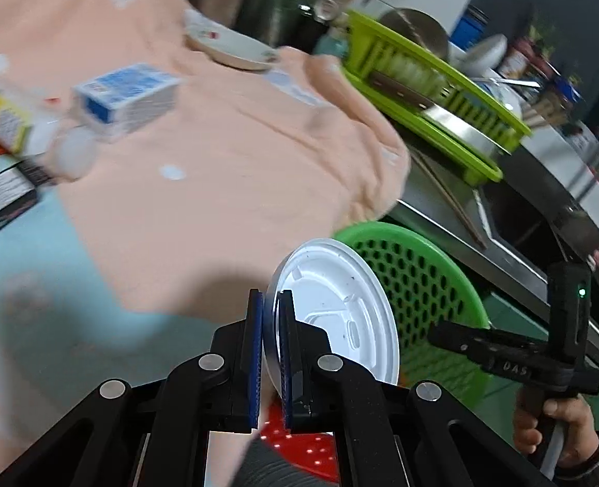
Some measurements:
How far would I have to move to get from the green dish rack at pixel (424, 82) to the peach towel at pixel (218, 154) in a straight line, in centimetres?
40.9

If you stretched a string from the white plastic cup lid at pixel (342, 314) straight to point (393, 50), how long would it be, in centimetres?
50.2

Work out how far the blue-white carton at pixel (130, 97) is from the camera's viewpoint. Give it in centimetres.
24.6

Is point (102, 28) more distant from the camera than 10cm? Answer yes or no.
yes

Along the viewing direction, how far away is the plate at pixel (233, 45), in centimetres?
53.0

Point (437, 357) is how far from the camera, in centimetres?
42.7

